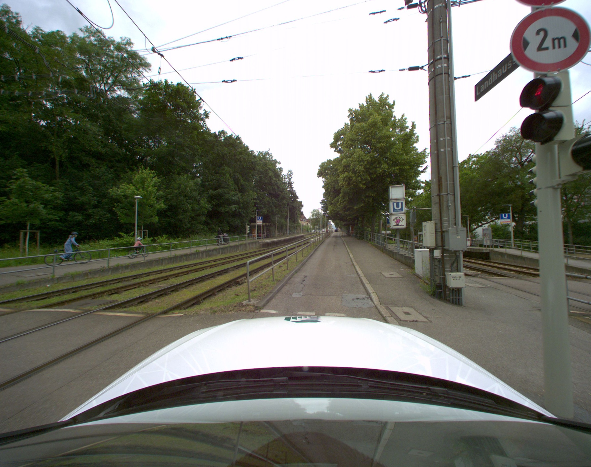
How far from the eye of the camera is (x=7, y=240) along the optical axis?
58.2 ft

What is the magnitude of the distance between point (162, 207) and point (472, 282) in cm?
2130

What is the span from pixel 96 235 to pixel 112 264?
472 inches

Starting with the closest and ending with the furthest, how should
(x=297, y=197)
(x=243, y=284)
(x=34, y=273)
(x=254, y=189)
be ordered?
(x=243, y=284)
(x=34, y=273)
(x=254, y=189)
(x=297, y=197)

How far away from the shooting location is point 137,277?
976 cm

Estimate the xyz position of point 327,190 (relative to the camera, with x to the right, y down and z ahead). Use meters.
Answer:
(2.79, -4.12, 21.99)

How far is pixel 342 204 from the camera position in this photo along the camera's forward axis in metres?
19.1

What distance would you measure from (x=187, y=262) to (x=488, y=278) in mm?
17549

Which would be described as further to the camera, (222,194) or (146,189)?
(222,194)

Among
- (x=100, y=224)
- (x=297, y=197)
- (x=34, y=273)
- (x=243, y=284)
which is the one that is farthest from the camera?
(x=297, y=197)

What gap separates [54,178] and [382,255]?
1189 inches

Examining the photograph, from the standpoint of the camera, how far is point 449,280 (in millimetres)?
4919

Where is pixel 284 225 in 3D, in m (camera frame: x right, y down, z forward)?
(-3.54, -1.50, 53.15)

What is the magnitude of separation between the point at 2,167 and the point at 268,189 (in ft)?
97.1

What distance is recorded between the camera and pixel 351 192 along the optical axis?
64.9ft

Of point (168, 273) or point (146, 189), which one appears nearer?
point (168, 273)

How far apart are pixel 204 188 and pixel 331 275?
26.4 metres

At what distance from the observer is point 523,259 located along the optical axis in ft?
52.6

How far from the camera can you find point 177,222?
880 inches

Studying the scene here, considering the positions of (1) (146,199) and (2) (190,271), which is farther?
(1) (146,199)

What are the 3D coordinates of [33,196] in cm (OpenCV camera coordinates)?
(-1613, -211, 1340)

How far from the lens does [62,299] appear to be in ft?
20.4

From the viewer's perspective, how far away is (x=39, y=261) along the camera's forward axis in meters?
10.4
